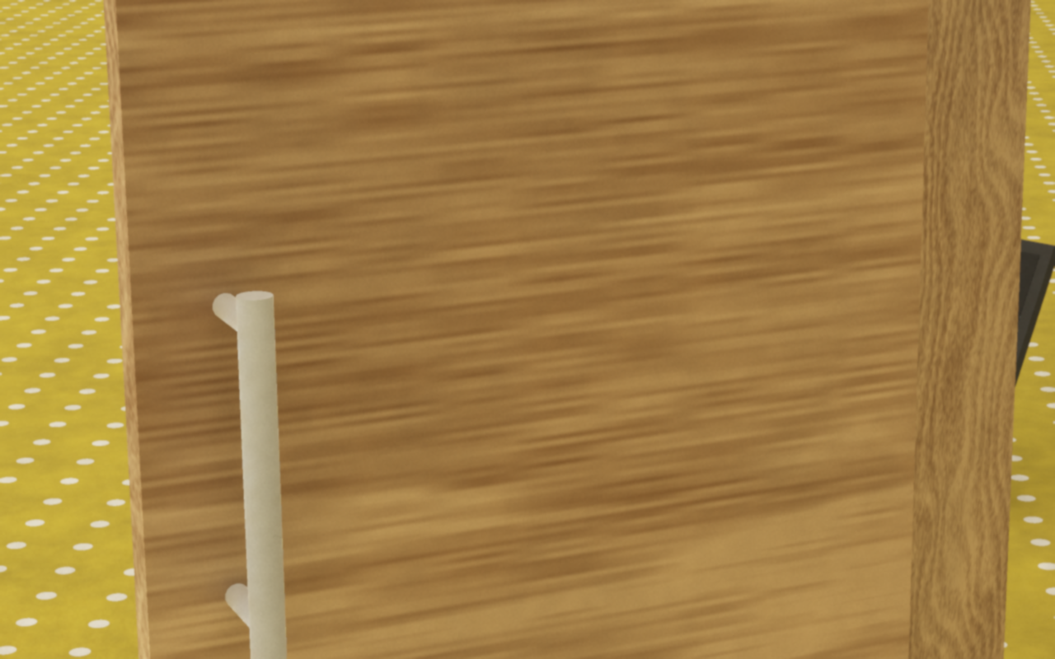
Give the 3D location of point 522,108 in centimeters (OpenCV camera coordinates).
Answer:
(-0.1, -7.0, 79.5)

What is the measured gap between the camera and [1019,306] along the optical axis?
5.798 feet

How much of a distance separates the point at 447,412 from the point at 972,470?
0.887ft

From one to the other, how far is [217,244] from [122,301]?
3.4 cm

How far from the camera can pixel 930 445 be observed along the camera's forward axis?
0.93m

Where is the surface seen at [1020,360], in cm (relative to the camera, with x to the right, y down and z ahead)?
(34.3, 2.1, 176.0)

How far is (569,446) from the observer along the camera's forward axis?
0.83m

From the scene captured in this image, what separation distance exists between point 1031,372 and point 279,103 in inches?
57.00

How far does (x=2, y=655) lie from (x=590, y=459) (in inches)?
31.48

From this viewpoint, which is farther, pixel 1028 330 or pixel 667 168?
pixel 1028 330

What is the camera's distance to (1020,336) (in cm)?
176.0

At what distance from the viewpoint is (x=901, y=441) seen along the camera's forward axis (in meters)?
0.89

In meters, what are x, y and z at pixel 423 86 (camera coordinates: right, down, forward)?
(-0.032, -0.075, 0.780)

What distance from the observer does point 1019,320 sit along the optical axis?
1.76 meters

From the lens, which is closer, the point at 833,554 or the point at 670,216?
the point at 670,216

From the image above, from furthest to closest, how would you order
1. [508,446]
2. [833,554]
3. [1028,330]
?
[1028,330] → [833,554] → [508,446]

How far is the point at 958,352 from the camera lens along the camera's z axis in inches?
37.44

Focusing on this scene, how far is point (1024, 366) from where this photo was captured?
7.006ft

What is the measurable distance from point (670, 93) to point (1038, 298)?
99.7 centimetres

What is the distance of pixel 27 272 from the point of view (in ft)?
8.21

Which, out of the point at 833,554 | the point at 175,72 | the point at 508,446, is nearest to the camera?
the point at 175,72

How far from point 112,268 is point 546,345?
174.4 cm

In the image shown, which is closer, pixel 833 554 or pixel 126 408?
pixel 126 408
